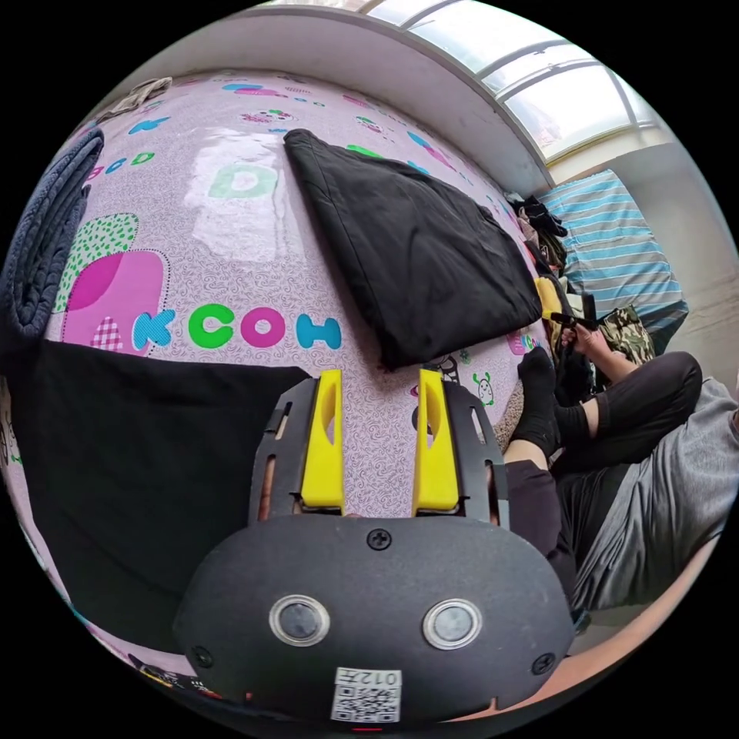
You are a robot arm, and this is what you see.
**Question:** What's the distance from my viewpoint to pixel column 497, row 533?
**Answer:** About 1.8 inches.

**Question:** distance camera pixel column 519, row 415
**Answer:** About 15.3 inches.

**Question:** In this picture, how far from the camera is pixel column 331, row 302?
**Answer:** About 10.4 inches.

**Question:** How much distance separates the camera from pixel column 241, row 408?
**Answer:** About 6.9 inches.

**Question:** Distance of pixel column 260, row 197 relative to pixel column 436, row 560?
**Answer:** About 16.1 inches.

**Question:** please estimate depth for pixel column 492, row 303
**Answer:** About 16.0 inches.

**Question:** How far away does pixel column 436, row 560 sit from the point where this was shot?
**Answer:** About 1.6 inches.

